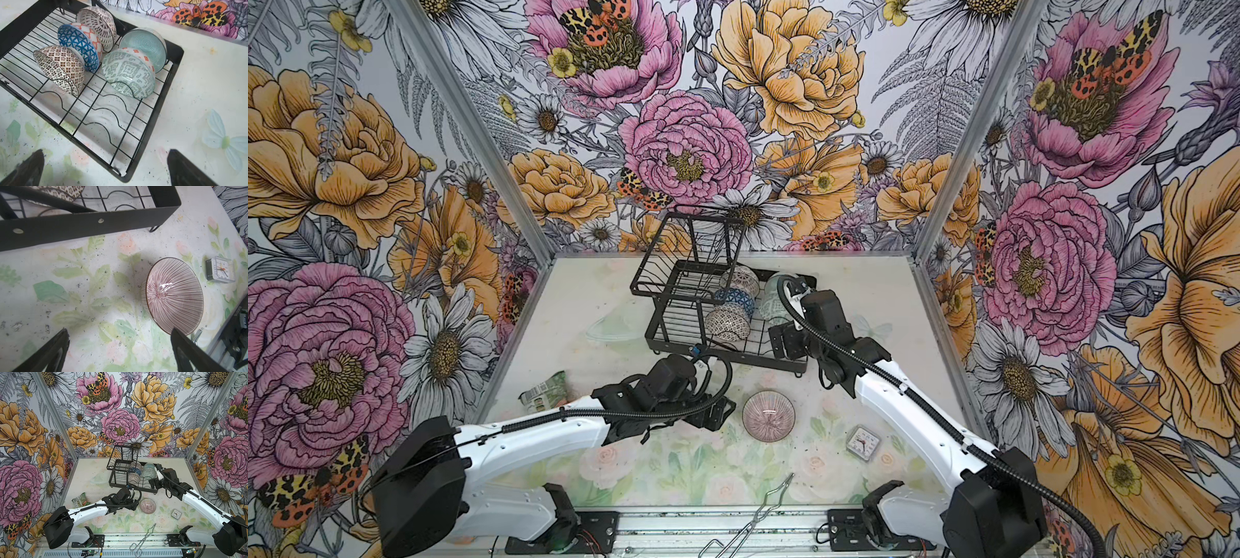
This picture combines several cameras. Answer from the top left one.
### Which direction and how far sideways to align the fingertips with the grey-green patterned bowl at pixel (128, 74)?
2.3 in to the right

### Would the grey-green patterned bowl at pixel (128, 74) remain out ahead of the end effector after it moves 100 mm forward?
yep

